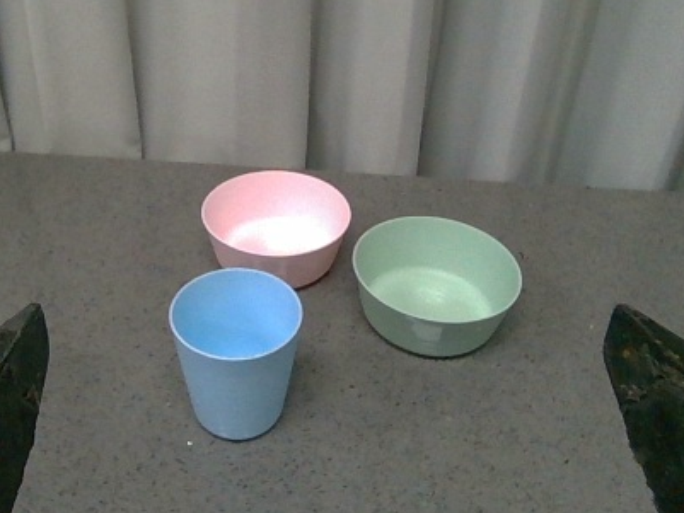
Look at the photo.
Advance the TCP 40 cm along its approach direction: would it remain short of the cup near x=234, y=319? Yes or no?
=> No.
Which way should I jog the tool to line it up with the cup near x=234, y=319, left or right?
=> left
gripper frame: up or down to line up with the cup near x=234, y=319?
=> Down.
